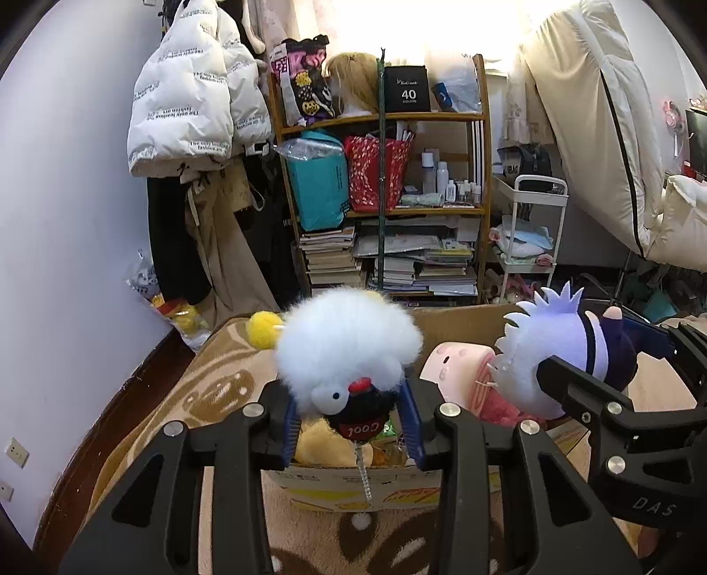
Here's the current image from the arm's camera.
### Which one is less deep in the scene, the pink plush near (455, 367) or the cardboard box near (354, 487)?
Closer: the cardboard box

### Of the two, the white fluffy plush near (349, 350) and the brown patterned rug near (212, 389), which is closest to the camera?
The white fluffy plush, it seems.

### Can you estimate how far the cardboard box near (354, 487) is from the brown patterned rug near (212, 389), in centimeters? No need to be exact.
Around 28 centimetres, point to point.

